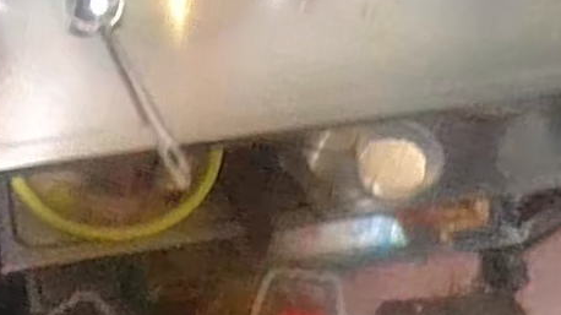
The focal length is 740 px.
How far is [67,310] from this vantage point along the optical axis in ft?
2.903

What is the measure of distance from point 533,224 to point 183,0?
2.591ft

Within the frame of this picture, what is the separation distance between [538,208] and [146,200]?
73.3 cm

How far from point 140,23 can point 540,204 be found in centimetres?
78.2

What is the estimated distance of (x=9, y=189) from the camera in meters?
0.893

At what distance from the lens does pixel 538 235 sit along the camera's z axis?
1.409 m

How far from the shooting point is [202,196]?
957mm

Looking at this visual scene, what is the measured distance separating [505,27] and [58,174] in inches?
26.78

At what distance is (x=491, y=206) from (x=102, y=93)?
0.705 meters

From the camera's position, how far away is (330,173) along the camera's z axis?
1.110 m

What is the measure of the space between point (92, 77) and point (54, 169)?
14.8 cm

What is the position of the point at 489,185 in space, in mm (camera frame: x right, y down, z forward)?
(346, 51, 1326)

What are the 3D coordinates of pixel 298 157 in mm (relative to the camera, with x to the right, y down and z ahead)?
(23, 1, 1101)

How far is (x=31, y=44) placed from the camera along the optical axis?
0.937 m

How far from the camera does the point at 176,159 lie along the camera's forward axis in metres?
0.707

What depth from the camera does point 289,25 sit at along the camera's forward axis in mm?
1040

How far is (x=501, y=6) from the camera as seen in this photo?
3.776ft

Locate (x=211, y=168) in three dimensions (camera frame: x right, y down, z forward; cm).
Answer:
(-9.0, 1.4, 95.1)

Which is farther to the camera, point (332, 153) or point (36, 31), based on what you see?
point (332, 153)
